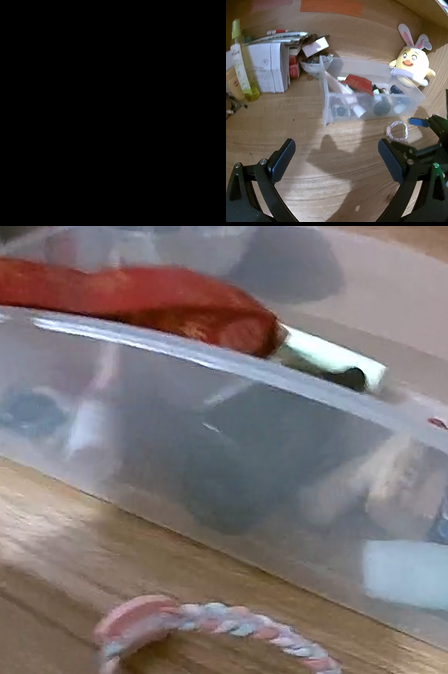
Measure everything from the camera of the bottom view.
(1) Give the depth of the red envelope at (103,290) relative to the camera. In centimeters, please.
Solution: Estimated at 15.8 centimeters.
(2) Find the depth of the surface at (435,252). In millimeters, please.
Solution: About 299 millimeters.
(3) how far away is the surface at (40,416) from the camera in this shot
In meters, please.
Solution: The surface at (40,416) sits about 0.155 meters away.
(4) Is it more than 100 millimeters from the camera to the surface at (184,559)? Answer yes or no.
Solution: Yes.
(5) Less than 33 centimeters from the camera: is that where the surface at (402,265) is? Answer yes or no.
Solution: Yes.
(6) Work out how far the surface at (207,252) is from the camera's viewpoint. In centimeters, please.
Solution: 26.0 centimeters.
